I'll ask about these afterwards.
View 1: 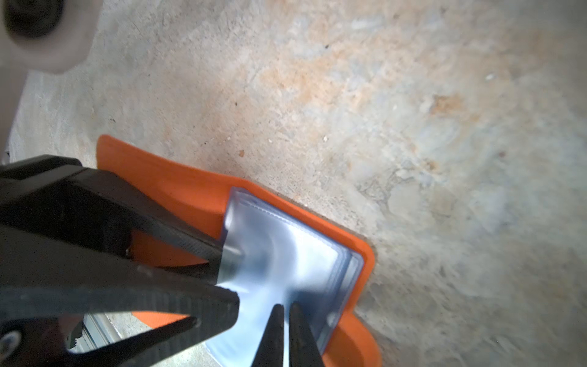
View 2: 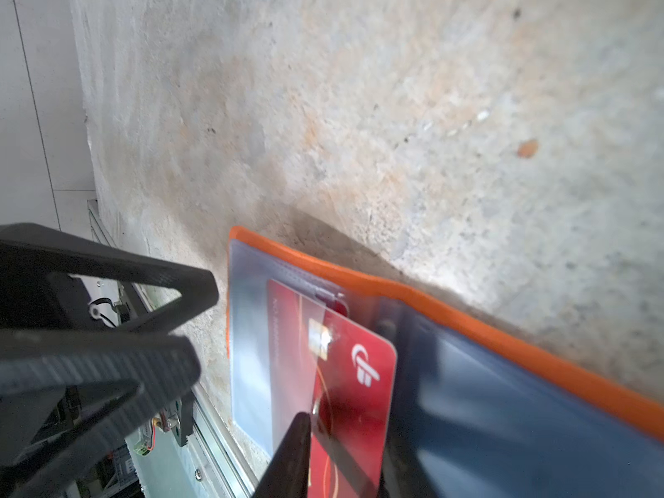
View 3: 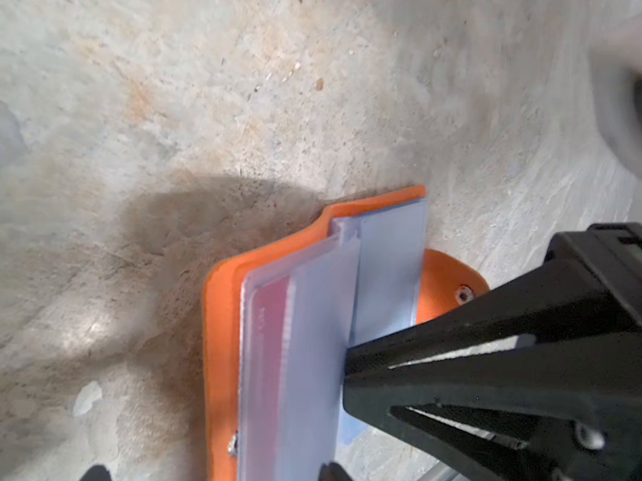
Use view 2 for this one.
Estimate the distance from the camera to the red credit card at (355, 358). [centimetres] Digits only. 7.4
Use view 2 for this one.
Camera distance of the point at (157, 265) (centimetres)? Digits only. 11.3
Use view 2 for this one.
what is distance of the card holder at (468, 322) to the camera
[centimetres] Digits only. 7.0
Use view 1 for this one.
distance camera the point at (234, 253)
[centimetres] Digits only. 10.5
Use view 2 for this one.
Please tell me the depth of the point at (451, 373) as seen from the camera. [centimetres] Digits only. 7.0
